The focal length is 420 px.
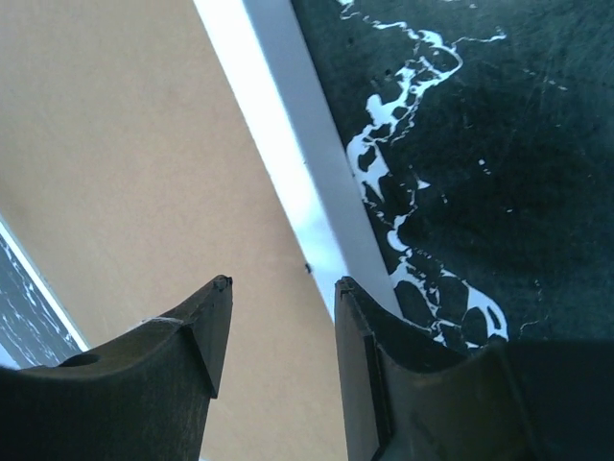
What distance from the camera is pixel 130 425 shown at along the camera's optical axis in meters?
0.060

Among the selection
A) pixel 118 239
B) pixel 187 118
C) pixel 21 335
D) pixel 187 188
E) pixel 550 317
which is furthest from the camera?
pixel 21 335

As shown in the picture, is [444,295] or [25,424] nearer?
[25,424]

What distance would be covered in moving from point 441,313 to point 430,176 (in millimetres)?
62

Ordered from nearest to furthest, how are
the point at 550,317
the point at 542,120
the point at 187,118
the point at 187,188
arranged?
the point at 542,120
the point at 550,317
the point at 187,118
the point at 187,188

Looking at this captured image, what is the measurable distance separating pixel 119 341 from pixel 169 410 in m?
0.020

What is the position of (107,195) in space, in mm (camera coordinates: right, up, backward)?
(-113, 20, -233)

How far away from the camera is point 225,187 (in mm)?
181

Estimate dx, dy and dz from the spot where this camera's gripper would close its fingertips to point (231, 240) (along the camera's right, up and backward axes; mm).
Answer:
(-26, 14, -47)

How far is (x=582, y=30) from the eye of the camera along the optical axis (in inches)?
4.19

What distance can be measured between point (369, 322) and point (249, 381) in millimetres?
180

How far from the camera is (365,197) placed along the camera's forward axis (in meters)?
0.167

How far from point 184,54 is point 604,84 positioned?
0.136 meters

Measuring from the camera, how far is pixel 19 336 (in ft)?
2.097

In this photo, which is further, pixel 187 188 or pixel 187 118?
pixel 187 188

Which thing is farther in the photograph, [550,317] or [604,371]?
[550,317]

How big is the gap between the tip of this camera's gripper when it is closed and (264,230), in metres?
0.039

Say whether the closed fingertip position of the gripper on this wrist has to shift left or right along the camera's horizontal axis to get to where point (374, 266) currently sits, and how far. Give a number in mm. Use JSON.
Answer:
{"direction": "right", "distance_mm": 38}

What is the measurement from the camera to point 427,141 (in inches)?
5.61

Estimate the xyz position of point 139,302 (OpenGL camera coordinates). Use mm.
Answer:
(-113, -48, -279)

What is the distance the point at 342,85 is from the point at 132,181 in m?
0.124

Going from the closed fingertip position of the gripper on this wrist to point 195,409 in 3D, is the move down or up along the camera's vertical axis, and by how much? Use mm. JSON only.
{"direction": "down", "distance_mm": 22}

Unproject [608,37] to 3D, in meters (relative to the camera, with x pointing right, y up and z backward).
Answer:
(0.076, 0.048, -0.104)

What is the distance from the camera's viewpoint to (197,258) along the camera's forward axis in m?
0.218

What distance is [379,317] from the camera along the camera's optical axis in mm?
100

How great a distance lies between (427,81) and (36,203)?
279 mm

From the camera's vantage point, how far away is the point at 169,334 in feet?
0.285
